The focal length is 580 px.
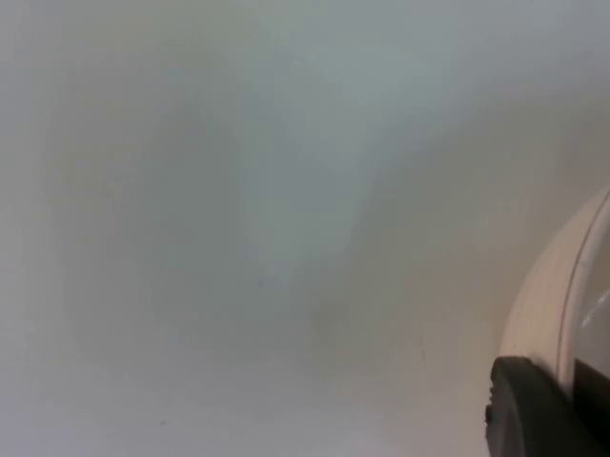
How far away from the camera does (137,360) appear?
0.167m

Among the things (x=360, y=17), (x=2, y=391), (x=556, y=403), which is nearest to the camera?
(x=556, y=403)

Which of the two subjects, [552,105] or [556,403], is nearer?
[556,403]

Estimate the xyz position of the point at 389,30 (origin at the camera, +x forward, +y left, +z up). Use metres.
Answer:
(0.186, -0.025, 0.066)

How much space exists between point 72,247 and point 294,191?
66 millimetres

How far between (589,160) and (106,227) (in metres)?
0.151

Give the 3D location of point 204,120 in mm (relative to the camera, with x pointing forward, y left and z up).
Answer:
(176, 31, 36)

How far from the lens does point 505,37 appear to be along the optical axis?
0.190 meters

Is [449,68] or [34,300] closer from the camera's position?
[34,300]

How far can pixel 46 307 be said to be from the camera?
0.166 metres

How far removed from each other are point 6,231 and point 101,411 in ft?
0.189

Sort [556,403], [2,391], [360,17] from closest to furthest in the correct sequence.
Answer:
1. [556,403]
2. [2,391]
3. [360,17]

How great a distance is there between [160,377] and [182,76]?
89 millimetres

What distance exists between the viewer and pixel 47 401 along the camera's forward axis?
0.537ft

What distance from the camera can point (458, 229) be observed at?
0.597 ft

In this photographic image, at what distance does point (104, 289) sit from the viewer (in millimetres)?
168

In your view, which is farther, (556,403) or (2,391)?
(2,391)

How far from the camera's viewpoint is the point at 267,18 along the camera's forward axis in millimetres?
182

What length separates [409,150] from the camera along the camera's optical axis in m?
0.183

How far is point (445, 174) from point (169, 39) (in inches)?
3.70

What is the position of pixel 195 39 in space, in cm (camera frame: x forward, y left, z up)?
(17.8, 3.4, 6.1)

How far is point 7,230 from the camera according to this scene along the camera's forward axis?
16.7 centimetres

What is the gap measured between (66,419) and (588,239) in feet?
0.461
